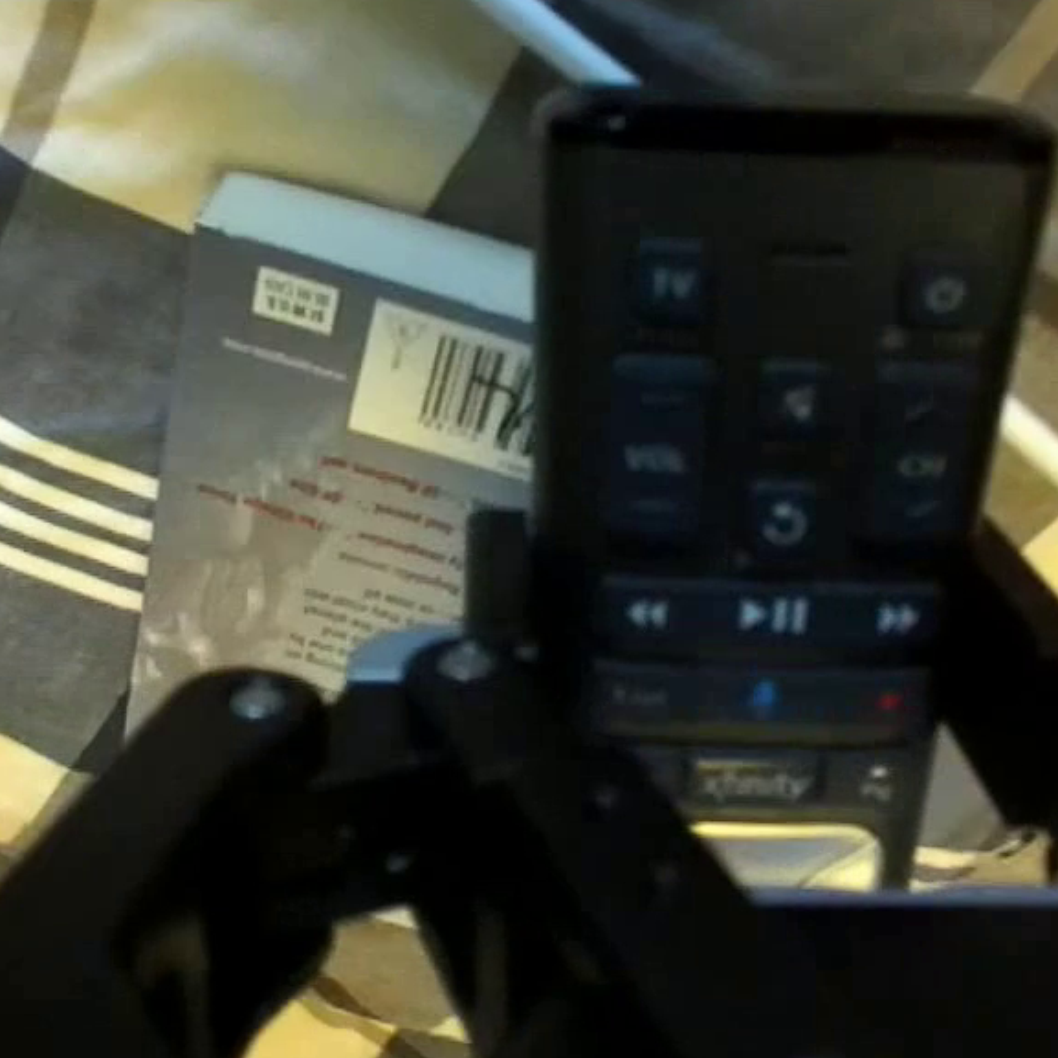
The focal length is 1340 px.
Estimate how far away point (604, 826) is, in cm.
9.4
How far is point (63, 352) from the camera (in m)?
0.290
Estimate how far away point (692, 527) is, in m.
0.144
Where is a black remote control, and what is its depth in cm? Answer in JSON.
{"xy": [785, 252], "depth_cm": 13.4}
